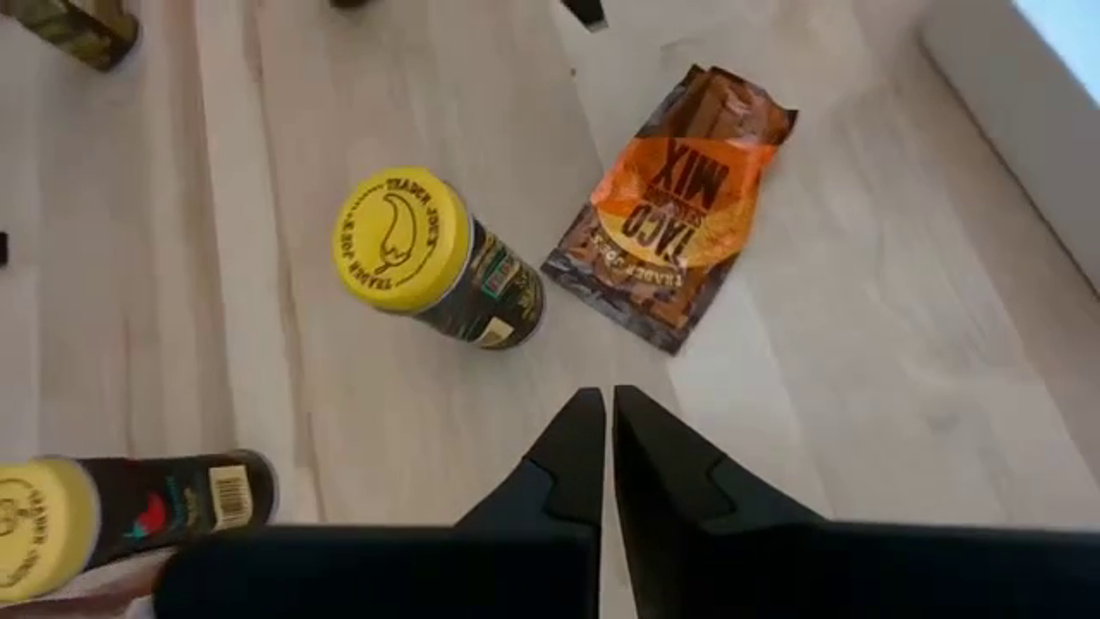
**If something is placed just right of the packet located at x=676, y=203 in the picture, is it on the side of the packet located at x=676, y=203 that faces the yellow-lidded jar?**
no

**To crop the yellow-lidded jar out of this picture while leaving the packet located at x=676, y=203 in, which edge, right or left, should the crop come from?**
left

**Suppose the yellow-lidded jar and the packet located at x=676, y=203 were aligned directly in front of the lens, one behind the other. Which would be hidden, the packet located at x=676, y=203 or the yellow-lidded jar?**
the packet

